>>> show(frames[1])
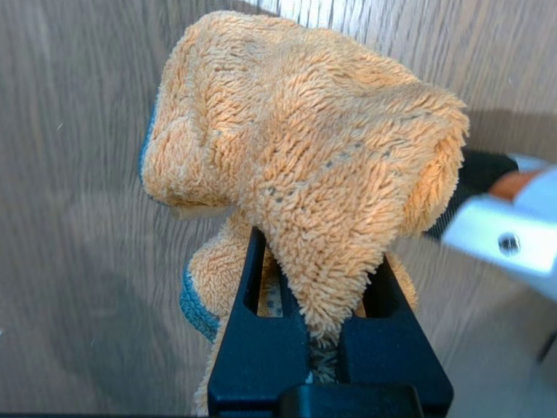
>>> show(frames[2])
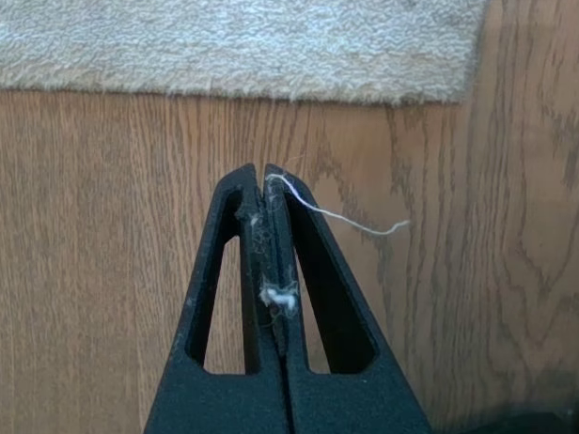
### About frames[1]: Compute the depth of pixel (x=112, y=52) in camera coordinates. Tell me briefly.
About 256 millimetres.

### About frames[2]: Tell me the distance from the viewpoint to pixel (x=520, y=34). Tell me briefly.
429 millimetres, roughly.

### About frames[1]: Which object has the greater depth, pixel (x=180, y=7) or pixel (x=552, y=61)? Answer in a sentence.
Pixel (x=552, y=61) is further away.

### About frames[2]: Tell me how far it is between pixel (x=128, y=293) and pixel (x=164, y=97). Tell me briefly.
Straight line: 166 millimetres.

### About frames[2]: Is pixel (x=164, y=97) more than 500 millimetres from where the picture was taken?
No.

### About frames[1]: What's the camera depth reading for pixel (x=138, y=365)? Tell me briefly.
Roughly 393 millimetres from the viewpoint.

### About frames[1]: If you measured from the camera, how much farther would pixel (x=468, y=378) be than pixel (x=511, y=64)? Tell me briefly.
Roughly 183 millimetres.

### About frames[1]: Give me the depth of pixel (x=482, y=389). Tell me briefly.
Maybe 497 millimetres.

